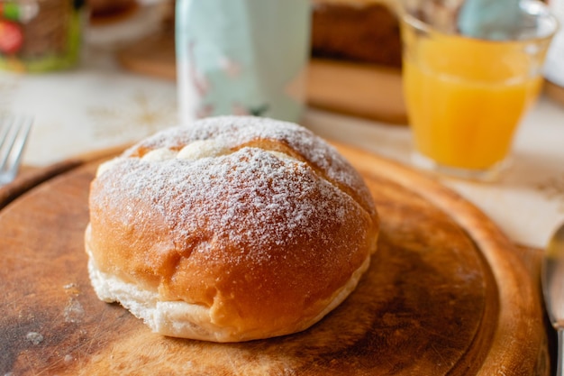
- 3D distance between the bread roll at (229, 230) and the orange juice at (467, 96): 183 mm.
- the orange juice width estimate: 69 mm.
- more remote of the orange juice and the bread roll: The orange juice.
- the bread roll width across: 116 mm.
- the wooden cutting board in background at (322, 80) depth: 601 mm.
